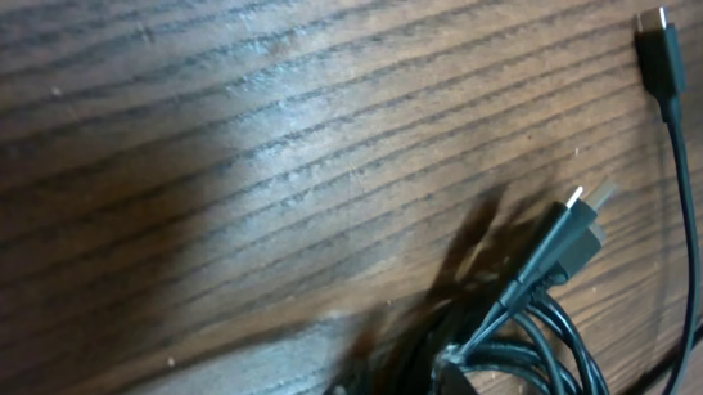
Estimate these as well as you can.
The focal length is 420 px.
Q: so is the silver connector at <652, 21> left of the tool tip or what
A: No.
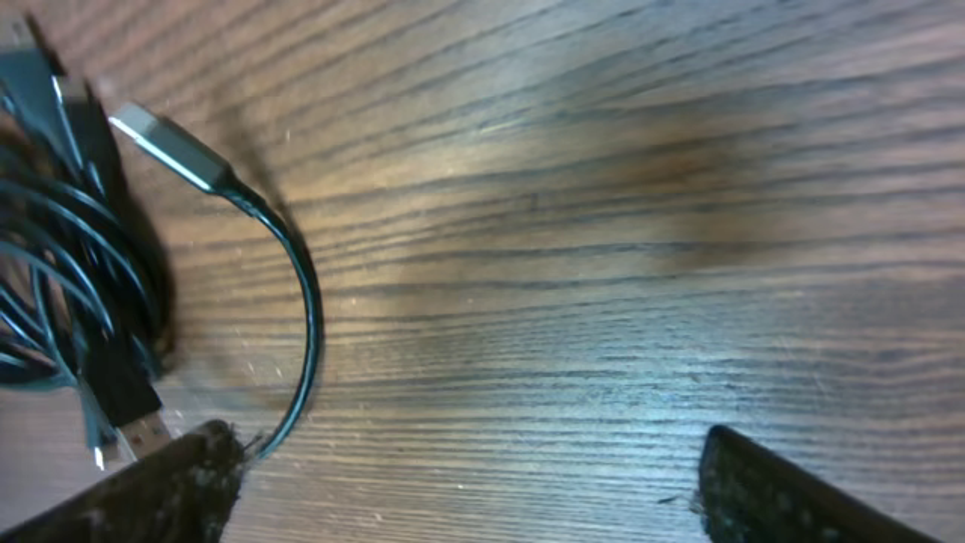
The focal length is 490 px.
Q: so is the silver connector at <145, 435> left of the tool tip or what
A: Yes.
